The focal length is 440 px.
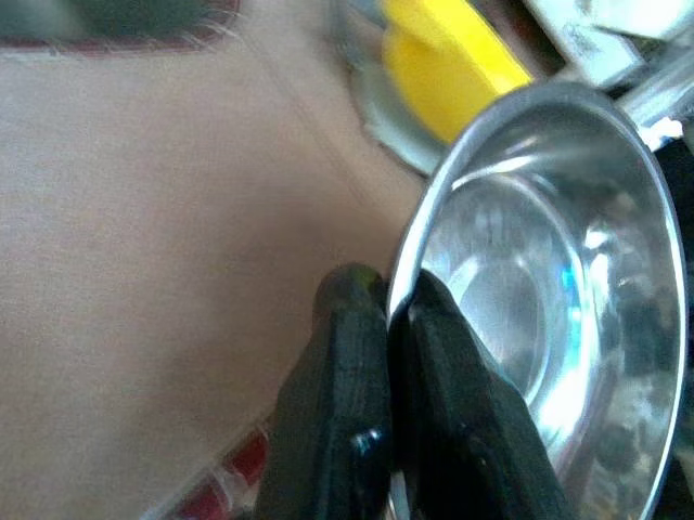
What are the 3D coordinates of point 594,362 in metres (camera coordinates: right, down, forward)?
(0.099, 0.043, 0.177)

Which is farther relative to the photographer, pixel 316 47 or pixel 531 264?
pixel 316 47

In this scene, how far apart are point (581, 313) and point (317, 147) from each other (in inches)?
5.52

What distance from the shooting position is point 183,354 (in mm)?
132

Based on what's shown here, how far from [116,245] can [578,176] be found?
0.512 feet

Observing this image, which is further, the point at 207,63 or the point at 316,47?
the point at 316,47

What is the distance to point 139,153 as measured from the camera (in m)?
0.152

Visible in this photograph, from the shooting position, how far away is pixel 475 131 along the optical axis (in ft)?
0.293

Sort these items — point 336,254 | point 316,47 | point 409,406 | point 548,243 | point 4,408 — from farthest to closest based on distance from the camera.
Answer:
point 316,47, point 336,254, point 548,243, point 4,408, point 409,406

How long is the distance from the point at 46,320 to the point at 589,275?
18.7 cm

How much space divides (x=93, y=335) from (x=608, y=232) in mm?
180

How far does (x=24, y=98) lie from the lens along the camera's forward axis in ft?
0.443

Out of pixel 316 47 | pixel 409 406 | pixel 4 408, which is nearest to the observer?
pixel 409 406

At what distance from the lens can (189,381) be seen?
12.9cm

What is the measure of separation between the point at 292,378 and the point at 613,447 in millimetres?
156

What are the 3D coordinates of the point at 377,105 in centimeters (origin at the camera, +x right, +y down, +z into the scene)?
(1.6, -8.9, 25.7)

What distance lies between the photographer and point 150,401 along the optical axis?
12.1 centimetres

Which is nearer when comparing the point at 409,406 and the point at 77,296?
the point at 409,406

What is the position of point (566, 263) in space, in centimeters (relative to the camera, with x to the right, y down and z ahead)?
(8.5, 0.2, 17.1)

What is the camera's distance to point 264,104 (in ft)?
0.674

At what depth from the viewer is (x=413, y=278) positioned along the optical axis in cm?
7.9

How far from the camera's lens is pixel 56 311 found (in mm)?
116

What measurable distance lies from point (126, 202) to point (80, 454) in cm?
7.5
